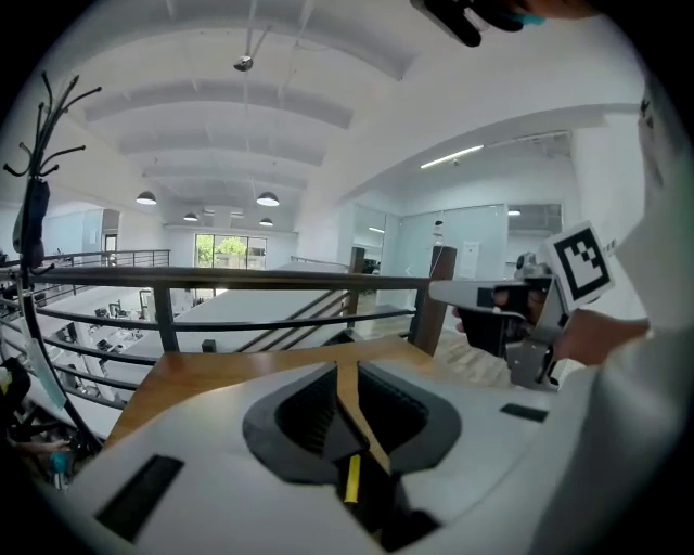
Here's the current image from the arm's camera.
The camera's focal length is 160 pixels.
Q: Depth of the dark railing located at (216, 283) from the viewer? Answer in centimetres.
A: around 52.6 centimetres
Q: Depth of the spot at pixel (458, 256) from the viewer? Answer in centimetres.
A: around 290.4 centimetres
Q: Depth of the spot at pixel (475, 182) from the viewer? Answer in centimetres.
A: around 237.1 centimetres
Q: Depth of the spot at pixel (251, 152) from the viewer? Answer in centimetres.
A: around 326.1 centimetres
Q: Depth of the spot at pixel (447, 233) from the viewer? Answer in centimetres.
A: around 311.7 centimetres
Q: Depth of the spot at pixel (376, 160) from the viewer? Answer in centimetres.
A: around 190.2 centimetres
